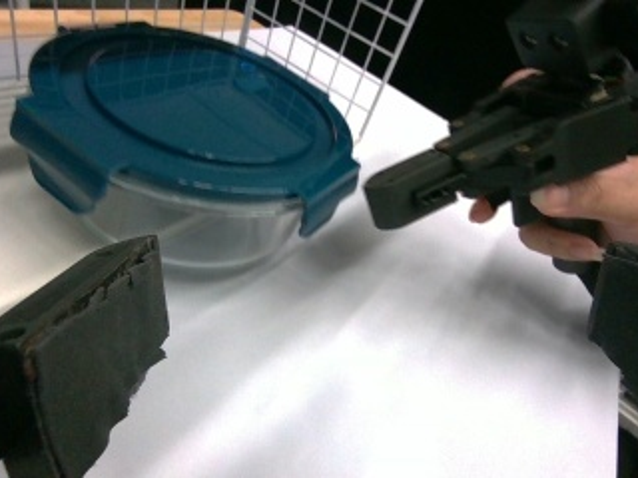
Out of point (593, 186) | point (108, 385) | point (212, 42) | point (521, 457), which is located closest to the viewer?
point (108, 385)

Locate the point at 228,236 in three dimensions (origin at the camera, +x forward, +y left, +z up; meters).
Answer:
(0.195, 0.040, 0.001)

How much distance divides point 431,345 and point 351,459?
0.293 feet

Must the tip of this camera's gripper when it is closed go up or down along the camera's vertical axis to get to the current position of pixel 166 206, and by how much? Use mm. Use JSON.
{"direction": "up", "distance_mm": 21}

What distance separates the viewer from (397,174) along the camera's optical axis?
0.190 m

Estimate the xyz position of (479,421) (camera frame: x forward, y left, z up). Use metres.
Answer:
(0.225, -0.085, -0.097)

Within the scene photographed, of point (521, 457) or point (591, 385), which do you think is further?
point (591, 385)

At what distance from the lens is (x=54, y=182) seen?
18.2 centimetres

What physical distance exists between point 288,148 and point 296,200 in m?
0.033

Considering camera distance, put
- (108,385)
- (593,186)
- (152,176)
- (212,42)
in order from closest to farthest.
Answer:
(108,385) → (152,176) → (593,186) → (212,42)

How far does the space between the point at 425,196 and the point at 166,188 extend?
0.109 m

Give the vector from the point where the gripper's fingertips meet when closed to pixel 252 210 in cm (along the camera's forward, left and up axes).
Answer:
(6.9, 4.2, 2.0)

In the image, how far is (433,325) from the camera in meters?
0.267

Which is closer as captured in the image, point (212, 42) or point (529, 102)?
point (529, 102)

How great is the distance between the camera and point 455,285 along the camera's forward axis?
303mm

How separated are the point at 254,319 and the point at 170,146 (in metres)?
0.098

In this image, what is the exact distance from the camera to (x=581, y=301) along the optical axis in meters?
0.340

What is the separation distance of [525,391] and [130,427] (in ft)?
0.697

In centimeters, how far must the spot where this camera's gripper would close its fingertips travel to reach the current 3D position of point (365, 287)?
16.2

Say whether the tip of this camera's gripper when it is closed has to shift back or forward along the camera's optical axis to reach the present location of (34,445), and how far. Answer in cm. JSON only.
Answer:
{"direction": "back", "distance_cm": 6.0}

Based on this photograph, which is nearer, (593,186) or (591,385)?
(593,186)

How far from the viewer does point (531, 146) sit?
175 millimetres

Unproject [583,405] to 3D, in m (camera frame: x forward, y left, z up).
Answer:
(0.257, -0.162, -0.102)

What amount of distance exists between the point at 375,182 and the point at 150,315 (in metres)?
0.133

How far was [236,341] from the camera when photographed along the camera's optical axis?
0.707 feet

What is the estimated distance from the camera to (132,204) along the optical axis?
0.174 meters

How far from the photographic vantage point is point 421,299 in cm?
28.1
